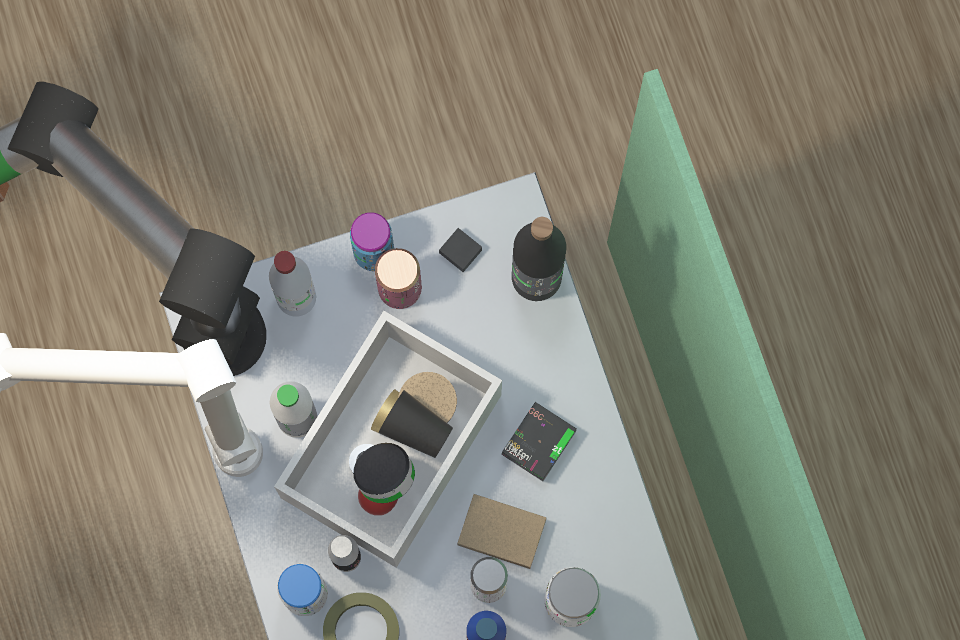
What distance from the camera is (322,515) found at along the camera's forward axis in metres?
3.44

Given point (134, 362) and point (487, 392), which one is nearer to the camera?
point (134, 362)

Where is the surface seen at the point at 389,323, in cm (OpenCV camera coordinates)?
(-13.1, 0.5, 350.9)

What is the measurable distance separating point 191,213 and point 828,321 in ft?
3.81

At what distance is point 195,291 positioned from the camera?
3.16 m

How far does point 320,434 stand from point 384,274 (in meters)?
0.25

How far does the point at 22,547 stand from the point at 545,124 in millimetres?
1202

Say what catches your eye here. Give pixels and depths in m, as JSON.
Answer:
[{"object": "bottle", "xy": [293, 409], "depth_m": 3.433}]

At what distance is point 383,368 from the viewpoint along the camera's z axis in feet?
11.83

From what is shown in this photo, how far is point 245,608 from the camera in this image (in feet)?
13.83

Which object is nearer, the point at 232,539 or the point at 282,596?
the point at 282,596

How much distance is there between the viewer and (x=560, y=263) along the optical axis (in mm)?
3451

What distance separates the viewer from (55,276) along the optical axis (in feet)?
14.24

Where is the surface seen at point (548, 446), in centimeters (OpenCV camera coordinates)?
(10.1, 18.6, 355.5)

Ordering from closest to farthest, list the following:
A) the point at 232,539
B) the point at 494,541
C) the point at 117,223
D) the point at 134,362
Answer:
the point at 134,362
the point at 117,223
the point at 494,541
the point at 232,539

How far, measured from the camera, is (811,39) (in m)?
4.43

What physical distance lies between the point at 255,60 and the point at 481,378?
3.803 ft

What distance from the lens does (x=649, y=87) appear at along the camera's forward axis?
3386 millimetres
